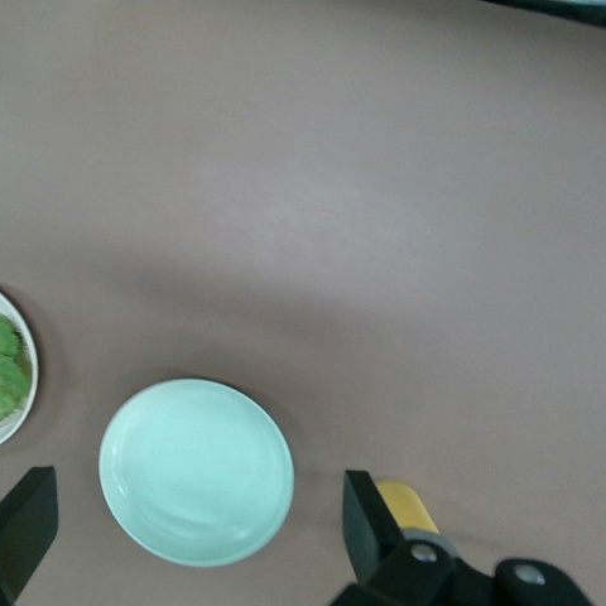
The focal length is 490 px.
Not the length, the width: how wide is the mint-green plate? -> Roughly 0.200 m.
How far away does the mint-green plate sit from the point where this was shot? -> Roughly 0.510 m.
